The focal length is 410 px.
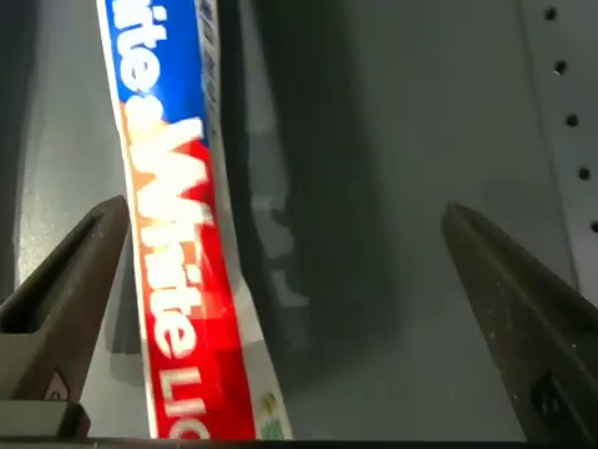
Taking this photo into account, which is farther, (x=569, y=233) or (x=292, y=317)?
(x=569, y=233)

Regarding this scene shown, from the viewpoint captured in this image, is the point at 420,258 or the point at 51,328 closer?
the point at 51,328

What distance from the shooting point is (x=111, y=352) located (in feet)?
0.455

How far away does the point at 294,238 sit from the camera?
0.559ft

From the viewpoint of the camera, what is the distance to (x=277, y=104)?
0.171 m

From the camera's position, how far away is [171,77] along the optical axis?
10.2cm

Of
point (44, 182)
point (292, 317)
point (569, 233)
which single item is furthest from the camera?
point (569, 233)

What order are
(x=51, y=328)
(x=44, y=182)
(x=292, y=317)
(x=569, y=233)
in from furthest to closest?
1. (x=569, y=233)
2. (x=292, y=317)
3. (x=44, y=182)
4. (x=51, y=328)

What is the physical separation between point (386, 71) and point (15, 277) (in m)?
0.172

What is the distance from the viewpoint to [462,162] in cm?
19.3

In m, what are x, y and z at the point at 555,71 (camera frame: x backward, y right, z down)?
(-0.201, 0.118, -0.071)

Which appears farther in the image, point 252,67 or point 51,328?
point 252,67

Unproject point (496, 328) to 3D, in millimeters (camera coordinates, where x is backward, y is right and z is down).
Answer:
(-101, 46, 25)

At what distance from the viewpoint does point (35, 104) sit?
0.137 metres

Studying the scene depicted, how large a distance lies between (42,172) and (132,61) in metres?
0.065

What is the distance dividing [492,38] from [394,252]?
11.3 centimetres

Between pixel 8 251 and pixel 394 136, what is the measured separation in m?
0.161

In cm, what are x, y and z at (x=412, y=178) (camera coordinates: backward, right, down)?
(-18.6, 5.0, -2.0)

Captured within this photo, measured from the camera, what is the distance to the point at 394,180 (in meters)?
0.184

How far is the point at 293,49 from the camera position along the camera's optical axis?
175 millimetres

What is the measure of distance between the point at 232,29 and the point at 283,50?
0.023 meters

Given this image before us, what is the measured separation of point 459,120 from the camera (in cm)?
19.4

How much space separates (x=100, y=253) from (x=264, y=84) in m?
0.105
